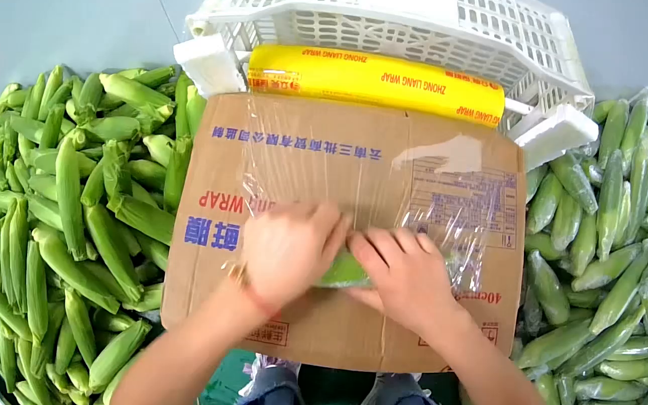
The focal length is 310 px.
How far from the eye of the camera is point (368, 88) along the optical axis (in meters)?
0.45

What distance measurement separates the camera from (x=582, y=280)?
0.45m

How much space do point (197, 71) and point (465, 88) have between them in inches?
15.56

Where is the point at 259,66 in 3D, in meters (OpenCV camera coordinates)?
(-0.106, -0.216, 0.455)

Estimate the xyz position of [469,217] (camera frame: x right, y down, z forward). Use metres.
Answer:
(0.195, 0.020, 0.386)

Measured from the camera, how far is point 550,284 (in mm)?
475

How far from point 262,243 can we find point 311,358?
0.17 meters

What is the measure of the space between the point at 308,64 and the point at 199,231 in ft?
0.96

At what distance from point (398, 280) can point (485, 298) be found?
16.2 cm

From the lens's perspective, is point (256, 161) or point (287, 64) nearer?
point (256, 161)

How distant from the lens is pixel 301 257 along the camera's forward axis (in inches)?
10.39

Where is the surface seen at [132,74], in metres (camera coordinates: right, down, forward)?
(-0.512, -0.337, 0.654)

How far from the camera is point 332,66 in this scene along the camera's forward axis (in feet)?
1.46

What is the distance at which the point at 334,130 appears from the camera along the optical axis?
1.364 feet

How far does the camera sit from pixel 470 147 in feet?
1.34

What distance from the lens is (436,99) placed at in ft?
1.43

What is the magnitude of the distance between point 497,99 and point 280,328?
466mm

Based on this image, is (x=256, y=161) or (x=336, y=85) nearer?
(x=256, y=161)

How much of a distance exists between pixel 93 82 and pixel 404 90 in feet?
2.39

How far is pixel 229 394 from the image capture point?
1.848 feet
